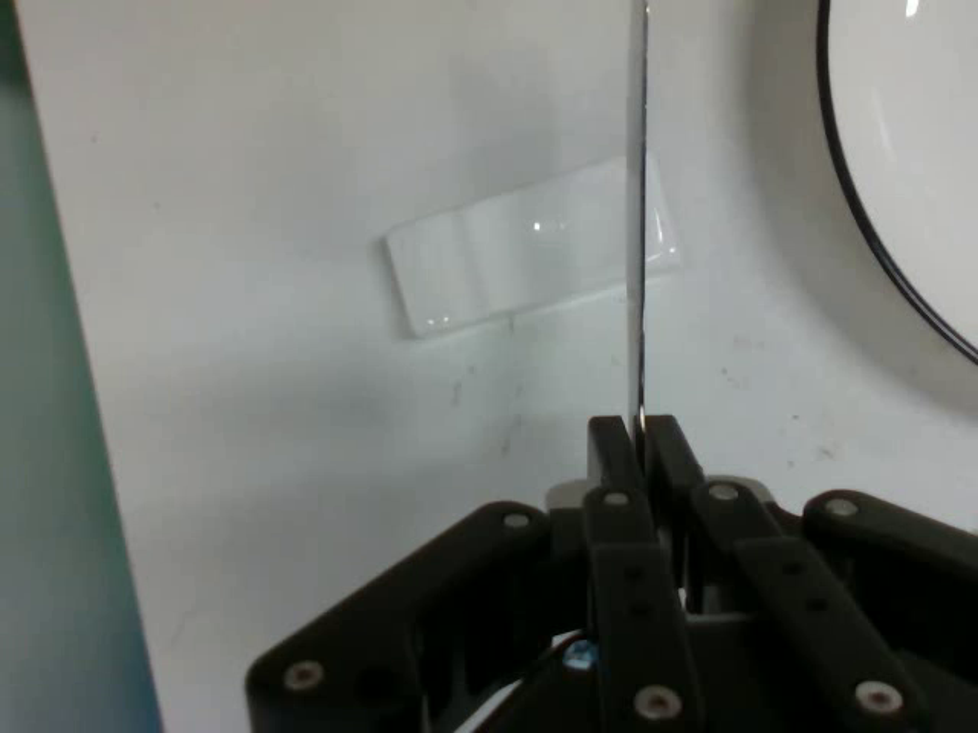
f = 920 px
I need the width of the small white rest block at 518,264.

Just about 32 mm.

